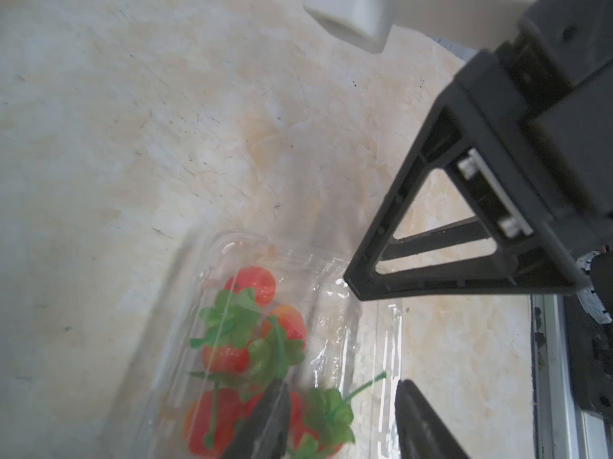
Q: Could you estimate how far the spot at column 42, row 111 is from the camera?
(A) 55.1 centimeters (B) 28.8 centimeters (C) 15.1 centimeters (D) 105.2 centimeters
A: (C) 15.1 centimeters
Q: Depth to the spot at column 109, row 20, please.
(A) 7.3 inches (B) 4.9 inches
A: (A) 7.3 inches
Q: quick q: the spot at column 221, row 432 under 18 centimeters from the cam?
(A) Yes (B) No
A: (A) Yes
